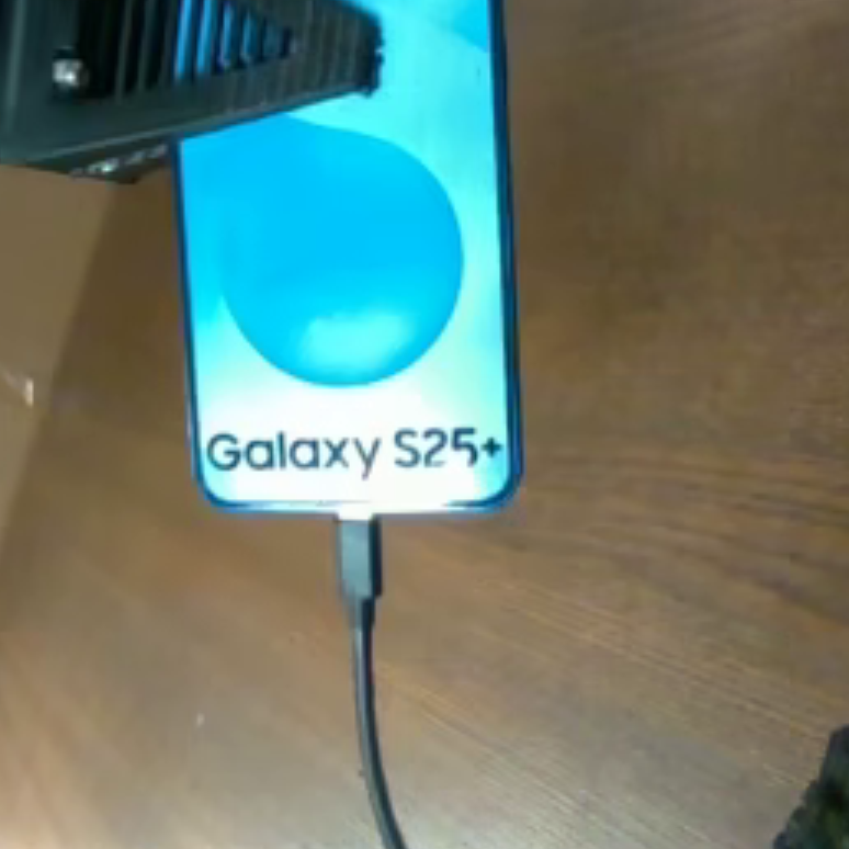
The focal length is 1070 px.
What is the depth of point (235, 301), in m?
0.241
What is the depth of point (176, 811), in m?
0.502
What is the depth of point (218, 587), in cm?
53.7
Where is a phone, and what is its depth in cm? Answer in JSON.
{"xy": [343, 199], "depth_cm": 23.2}
